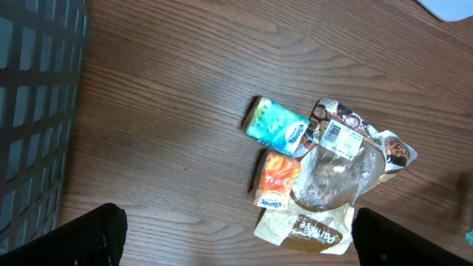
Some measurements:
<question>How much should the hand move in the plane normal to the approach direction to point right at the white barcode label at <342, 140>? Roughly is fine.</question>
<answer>right 0.14 m, down 0.08 m</answer>
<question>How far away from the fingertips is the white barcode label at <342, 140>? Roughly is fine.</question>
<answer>0.27 m</answer>
